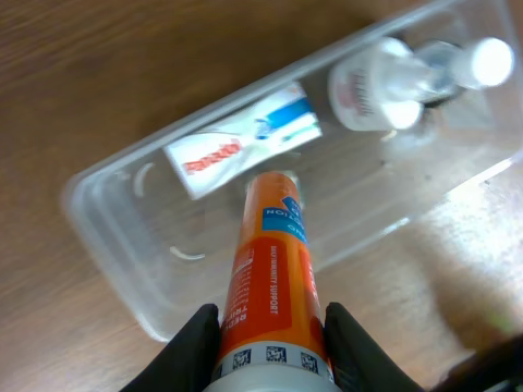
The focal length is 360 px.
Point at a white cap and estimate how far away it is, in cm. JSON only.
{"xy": [484, 63], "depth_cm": 22.6}
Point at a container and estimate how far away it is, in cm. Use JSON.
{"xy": [159, 237], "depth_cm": 33.0}
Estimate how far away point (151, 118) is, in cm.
30.7
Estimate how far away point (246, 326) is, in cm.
8.0
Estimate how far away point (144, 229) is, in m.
0.326
